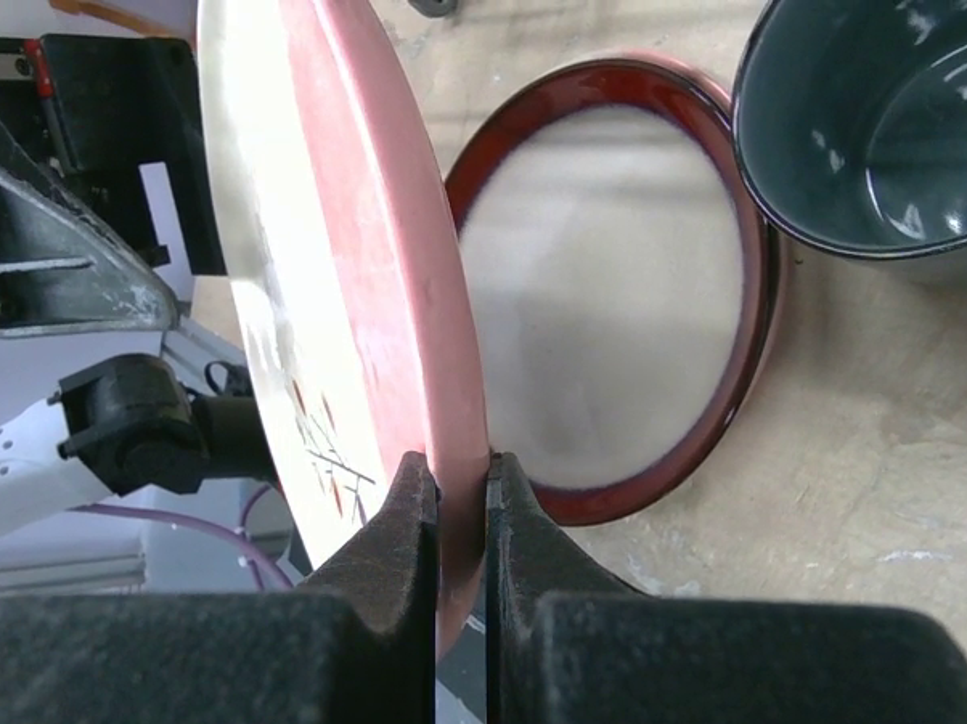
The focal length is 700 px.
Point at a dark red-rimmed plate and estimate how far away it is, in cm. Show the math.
Pixel: (564, 329)
Opposite edges: (586, 62), (664, 495)
Apparent size = √((664 - 586)² + (495 - 62)²) = 440 px
Actual size ≈ 18.9 cm
Distance from the camera = focal length · actual size / apparent size = 700 · 18.9 / 440 = 30.1 cm
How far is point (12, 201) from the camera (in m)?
0.23
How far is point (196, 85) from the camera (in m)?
0.29
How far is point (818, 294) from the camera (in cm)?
25.7
